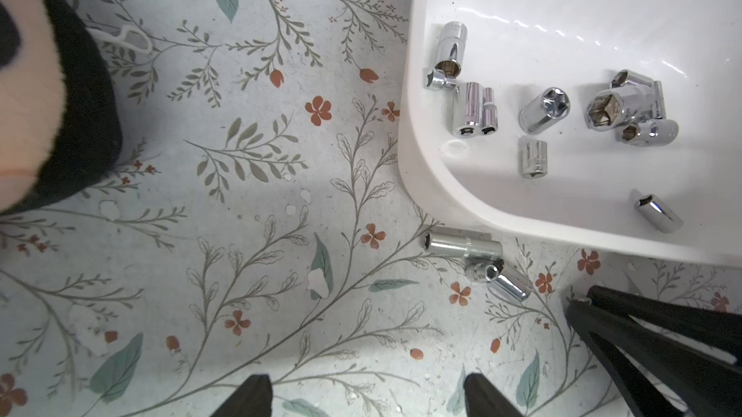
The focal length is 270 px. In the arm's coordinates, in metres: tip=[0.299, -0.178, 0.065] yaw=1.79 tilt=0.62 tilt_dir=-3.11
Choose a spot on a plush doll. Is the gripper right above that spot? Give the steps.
Plush doll: at (61, 134)
Spot straight below the gripper: (359, 343)
Error right in the image: about -0.112 m
Error up in the image: about 0.084 m
Image right, in the arm's axes = (cos(yaw), sin(yaw)) = (cos(1.79), sin(1.79)) = (-0.217, 0.976)
Image up, in the arm's axes = (-sin(yaw), cos(yaw)) = (-0.976, -0.217)
Move = error right * image right + error up * image up = -0.112 * (-0.217, 0.976) + 0.084 * (-0.976, -0.217) = (-0.058, -0.128) m
New position = tip + move = (0.299, -0.178) + (-0.058, -0.128) = (0.241, -0.306) m
Length of the move = sqrt((-0.058)^2 + (-0.128)^2) = 0.141 m
Lined up (within 0.02 m)? 0.141 >= 0.02, so no
